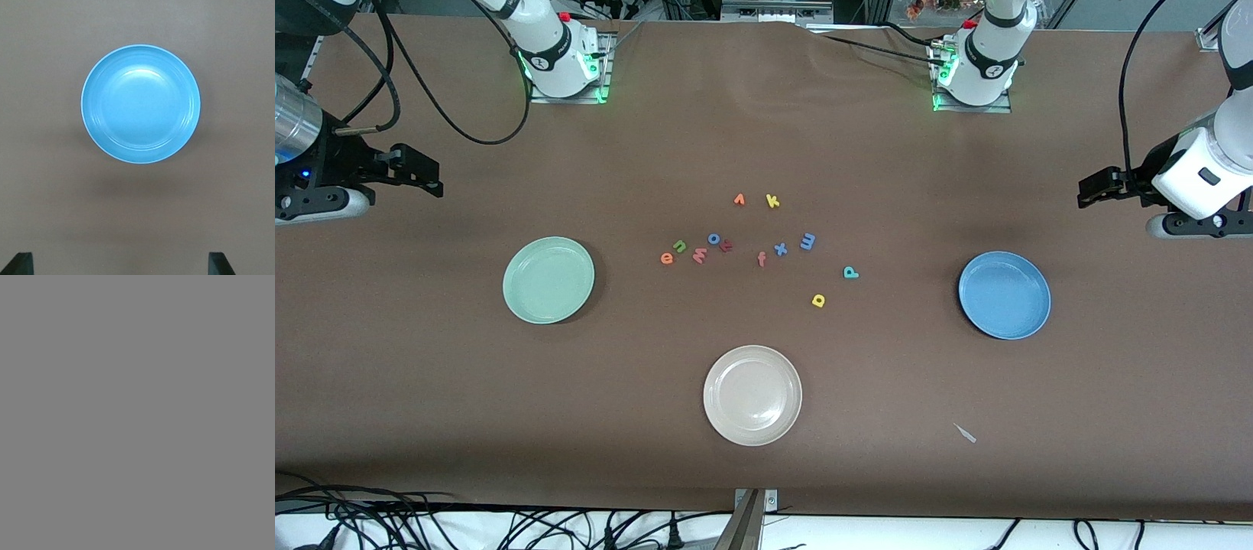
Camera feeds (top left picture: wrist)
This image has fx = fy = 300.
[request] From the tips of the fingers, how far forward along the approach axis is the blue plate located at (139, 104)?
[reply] 35.7 cm
